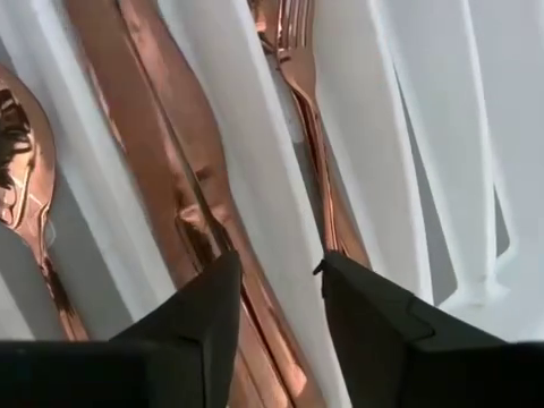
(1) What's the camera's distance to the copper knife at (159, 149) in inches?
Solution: Around 5.5 inches.
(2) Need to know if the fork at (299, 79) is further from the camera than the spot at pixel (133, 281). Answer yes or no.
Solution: Yes
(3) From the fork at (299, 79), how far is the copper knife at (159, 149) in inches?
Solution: Around 2.9 inches.
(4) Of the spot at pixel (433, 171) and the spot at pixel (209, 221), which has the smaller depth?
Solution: That would be the spot at pixel (209, 221).
